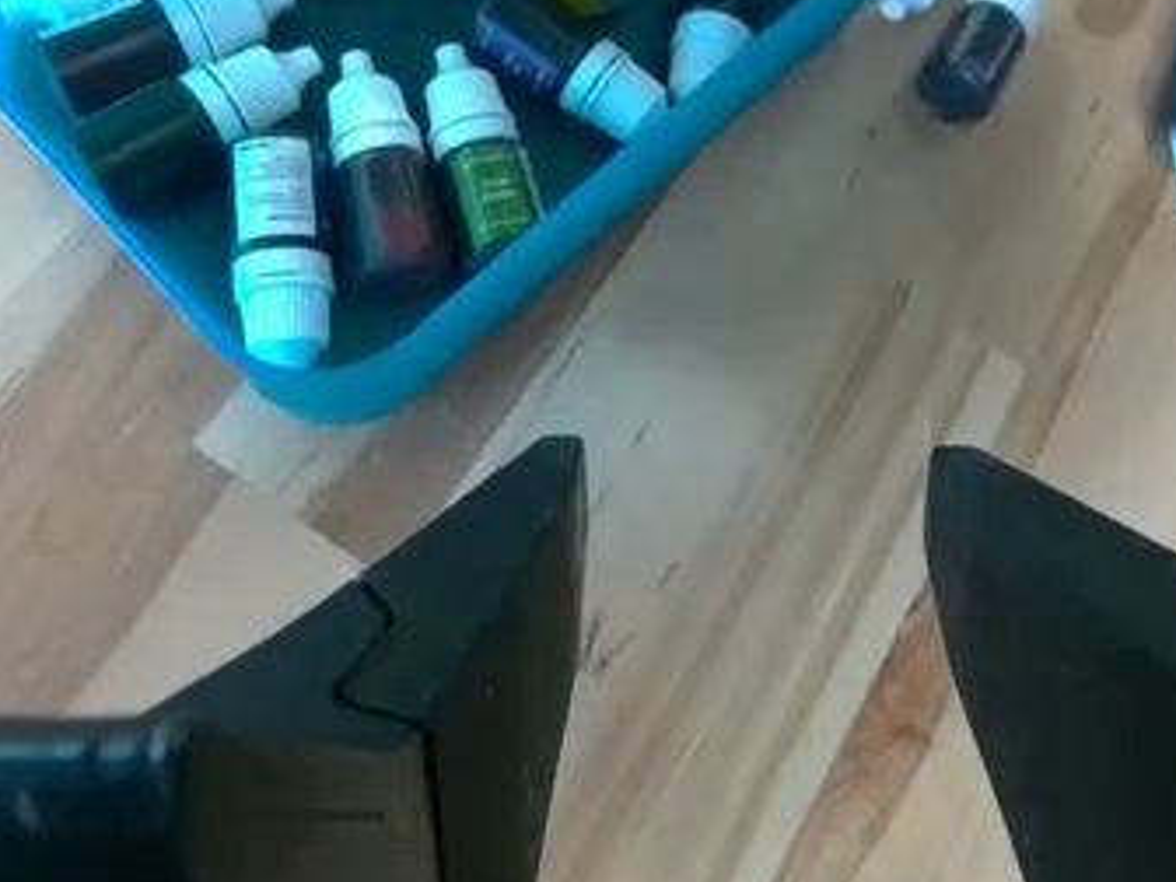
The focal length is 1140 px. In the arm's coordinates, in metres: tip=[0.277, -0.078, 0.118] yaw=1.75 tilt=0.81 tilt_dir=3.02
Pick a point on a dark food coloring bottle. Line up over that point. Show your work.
Dark food coloring bottle: at (383, 190)
Going straight down, the gripper lands at: (552, 649)
Gap right in the image: about -0.040 m
Gap up in the image: about 0.078 m
Image right, in the arm's axes = (cos(yaw), sin(yaw)) = (cos(1.75), sin(1.75)) = (-0.178, 0.984)
Image up, in the arm's axes = (-sin(yaw), cos(yaw)) = (-0.984, -0.178)
Move = gap right * image right + gap up * image up = -0.040 * (-0.178, 0.984) + 0.078 * (-0.984, -0.178) = (-0.070, -0.053) m
New position = tip + move = (0.277, -0.078) + (-0.070, -0.053) = (0.207, -0.131) m
Length of the move = sqrt((-0.070)^2 + (-0.053)^2) = 0.088 m
Already lined up (within 0.02 m)? 0.088 >= 0.02, so no
